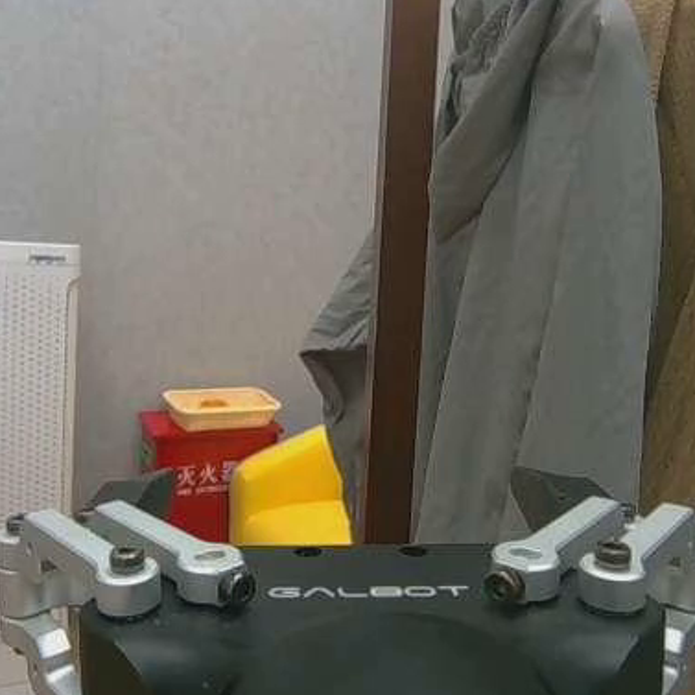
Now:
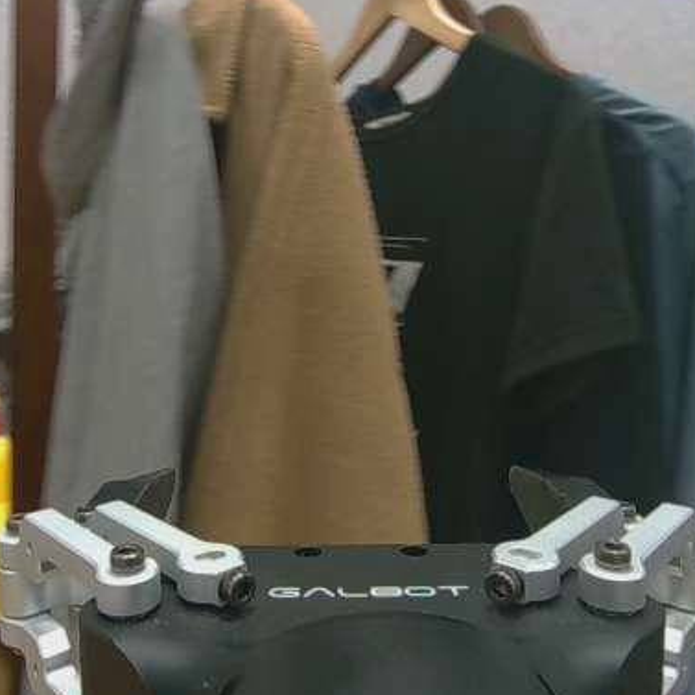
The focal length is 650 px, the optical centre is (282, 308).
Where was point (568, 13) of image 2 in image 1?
hidden
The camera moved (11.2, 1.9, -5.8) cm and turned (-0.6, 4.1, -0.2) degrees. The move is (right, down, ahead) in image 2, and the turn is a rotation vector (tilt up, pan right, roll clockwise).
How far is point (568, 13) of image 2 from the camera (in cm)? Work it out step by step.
Match in image 1: hidden, so can't triangulate
Depth by eye: about 139.4 cm
